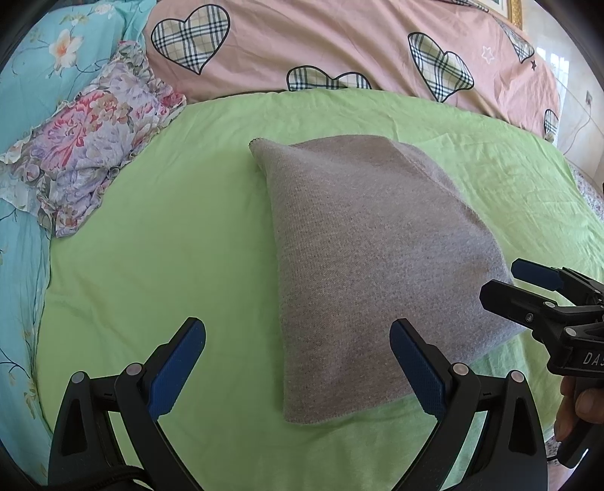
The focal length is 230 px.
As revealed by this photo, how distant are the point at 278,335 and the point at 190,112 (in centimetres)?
53.2

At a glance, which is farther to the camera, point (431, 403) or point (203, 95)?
point (203, 95)

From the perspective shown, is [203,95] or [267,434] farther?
[203,95]

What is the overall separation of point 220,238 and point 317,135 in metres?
0.25

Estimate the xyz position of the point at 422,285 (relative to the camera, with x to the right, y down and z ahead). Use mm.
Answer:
(94, 24, 156)

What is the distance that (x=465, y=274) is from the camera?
0.16 metres

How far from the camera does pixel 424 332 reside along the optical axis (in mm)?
143

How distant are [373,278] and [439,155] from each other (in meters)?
0.34

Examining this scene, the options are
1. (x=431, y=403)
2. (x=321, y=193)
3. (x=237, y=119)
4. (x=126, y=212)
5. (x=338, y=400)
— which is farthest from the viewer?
(x=237, y=119)

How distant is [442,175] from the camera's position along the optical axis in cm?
23.8

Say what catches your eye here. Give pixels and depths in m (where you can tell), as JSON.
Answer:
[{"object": "floral frilled pillow", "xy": [87, 150]}, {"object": "green sheet", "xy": [158, 264], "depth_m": 0.229}, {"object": "teal flowered cover", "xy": [22, 94]}, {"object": "folded grey knit garment", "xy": [370, 257], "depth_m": 0.160}]

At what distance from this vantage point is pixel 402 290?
153mm

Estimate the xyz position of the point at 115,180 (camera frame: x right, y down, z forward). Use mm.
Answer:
(-359, -143, 337)

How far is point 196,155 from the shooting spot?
0.34 meters

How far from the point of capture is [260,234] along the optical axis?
0.25 metres

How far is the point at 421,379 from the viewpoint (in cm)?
7.1

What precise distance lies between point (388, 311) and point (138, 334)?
0.731ft

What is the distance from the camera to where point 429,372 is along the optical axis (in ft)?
0.22
